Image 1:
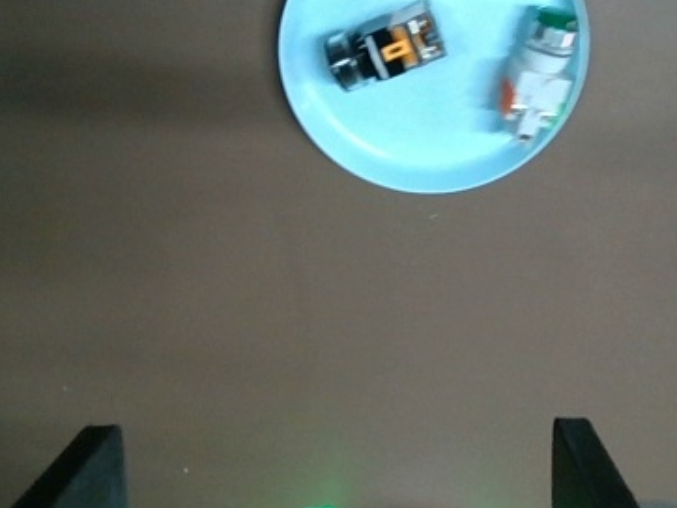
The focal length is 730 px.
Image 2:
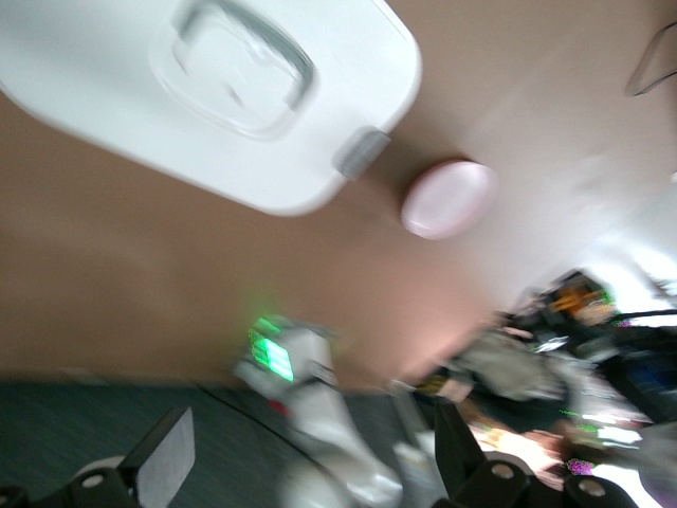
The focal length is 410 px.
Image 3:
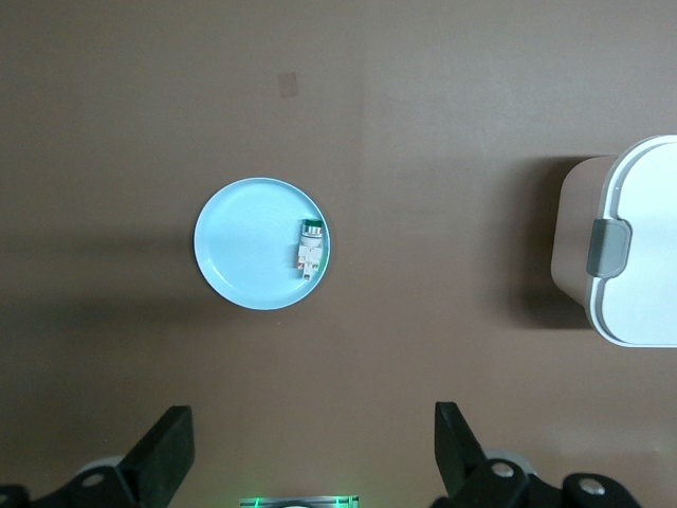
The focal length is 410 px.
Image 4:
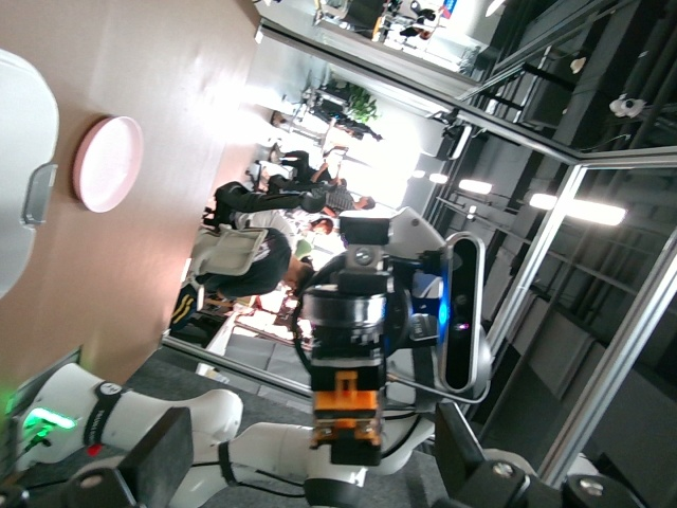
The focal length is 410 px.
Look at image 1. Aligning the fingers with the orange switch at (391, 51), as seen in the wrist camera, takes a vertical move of 10.4 cm up.
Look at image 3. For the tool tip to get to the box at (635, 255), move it 33.1 cm right, 4.1 cm up and 28.6 cm forward.
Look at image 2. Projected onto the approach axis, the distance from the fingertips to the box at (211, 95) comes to 21.0 cm.
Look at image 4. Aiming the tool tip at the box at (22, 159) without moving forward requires 28.1 cm left and 13.4 cm up.
